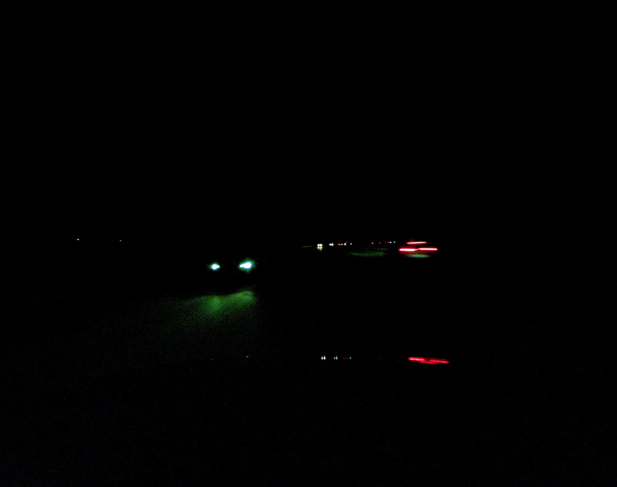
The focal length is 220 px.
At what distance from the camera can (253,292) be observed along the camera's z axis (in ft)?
24.9

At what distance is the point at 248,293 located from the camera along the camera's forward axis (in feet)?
24.4

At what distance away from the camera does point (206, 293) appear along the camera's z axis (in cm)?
774

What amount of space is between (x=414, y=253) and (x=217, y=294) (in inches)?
411

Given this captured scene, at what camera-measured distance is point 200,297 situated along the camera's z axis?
722cm

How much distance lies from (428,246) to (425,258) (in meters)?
0.71

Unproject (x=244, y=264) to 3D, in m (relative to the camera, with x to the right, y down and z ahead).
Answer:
(-2.79, 0.81, 9.25)

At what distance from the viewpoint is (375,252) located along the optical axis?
1006 inches

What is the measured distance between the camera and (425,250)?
39.0ft

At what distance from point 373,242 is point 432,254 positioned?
867 inches

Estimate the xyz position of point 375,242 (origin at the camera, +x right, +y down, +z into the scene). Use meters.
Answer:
(10.23, -0.47, 33.45)

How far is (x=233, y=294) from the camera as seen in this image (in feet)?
24.4

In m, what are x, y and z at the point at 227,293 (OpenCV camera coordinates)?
(-2.92, 1.68, 7.70)

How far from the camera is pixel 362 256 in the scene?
20.5 meters

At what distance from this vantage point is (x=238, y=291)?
787 cm
